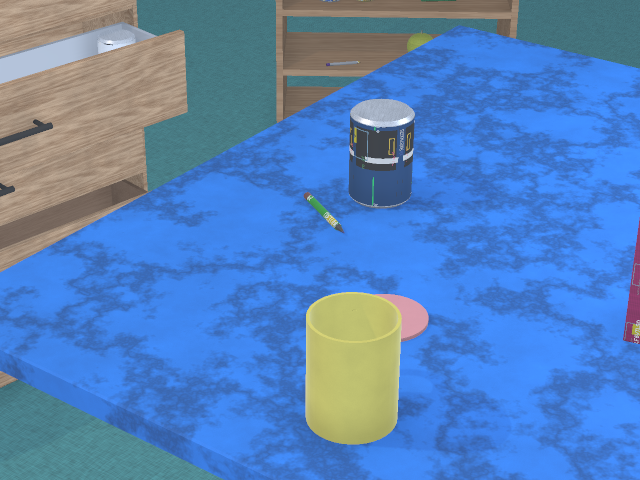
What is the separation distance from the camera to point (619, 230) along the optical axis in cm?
154.3

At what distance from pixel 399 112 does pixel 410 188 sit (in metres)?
0.096

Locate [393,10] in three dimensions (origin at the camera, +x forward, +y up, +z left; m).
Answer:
(3.377, 0.568, -0.182)

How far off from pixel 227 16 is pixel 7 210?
2054 mm

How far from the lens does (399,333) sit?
117.2 centimetres

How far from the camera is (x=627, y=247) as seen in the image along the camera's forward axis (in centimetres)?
150.9

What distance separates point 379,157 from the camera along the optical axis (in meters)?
1.550

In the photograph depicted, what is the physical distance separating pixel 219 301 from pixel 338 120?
478mm

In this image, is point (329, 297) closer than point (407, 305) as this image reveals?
Yes

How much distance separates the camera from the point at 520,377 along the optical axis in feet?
4.221

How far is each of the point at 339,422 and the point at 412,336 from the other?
0.607ft

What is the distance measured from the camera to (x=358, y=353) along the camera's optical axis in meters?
1.148

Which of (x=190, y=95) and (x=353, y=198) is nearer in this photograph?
(x=353, y=198)

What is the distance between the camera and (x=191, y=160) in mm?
3386

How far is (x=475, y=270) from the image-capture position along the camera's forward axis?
146.2 centimetres

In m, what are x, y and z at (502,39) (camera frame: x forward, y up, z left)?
(2.076, 0.305, -0.278)

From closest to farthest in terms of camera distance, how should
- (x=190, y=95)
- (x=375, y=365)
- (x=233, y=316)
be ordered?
(x=375, y=365) < (x=233, y=316) < (x=190, y=95)
